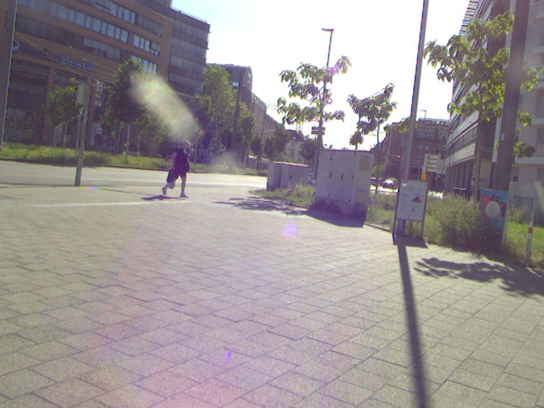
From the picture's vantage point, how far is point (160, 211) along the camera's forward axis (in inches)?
516

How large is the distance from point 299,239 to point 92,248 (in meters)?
4.16

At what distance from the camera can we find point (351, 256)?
30.3ft

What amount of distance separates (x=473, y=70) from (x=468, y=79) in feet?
1.35

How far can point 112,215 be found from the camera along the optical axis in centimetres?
1134

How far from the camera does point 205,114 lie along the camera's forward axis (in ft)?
153

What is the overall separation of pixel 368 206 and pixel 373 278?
30.6ft

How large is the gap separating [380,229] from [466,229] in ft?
7.84

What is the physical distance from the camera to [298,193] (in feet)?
77.8

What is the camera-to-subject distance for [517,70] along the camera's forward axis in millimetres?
11746

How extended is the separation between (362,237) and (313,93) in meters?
11.8

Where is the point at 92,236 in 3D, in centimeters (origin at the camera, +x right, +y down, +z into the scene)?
(-265, 45, 865)

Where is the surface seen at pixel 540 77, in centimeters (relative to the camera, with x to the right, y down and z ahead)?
(681, -307, 1412)

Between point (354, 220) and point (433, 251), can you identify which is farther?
point (354, 220)

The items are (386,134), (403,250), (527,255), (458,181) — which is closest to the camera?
(403,250)

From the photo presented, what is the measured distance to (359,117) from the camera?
1271 inches

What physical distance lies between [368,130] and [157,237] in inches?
918

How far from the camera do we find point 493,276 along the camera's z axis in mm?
8611

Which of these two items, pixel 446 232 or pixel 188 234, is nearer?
pixel 188 234

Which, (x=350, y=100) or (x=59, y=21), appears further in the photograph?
(x=59, y=21)

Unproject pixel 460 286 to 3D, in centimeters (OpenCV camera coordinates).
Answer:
(254, 106, 765)

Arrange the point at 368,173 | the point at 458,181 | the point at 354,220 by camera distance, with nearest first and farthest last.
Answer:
1. the point at 354,220
2. the point at 368,173
3. the point at 458,181

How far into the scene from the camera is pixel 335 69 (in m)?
24.4
